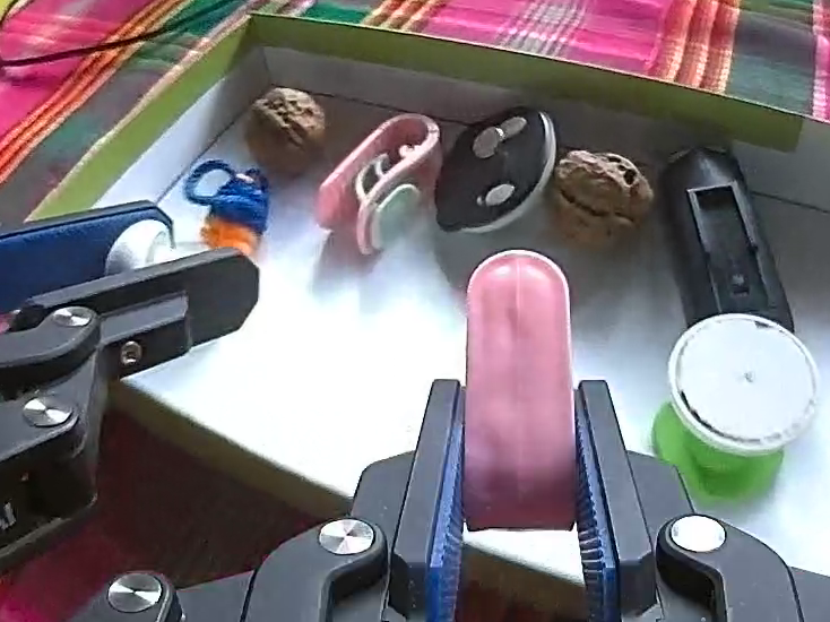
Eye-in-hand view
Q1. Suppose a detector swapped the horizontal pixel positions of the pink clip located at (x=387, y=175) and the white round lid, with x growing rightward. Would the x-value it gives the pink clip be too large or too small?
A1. too large

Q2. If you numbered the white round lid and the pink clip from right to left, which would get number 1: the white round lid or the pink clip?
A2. the white round lid

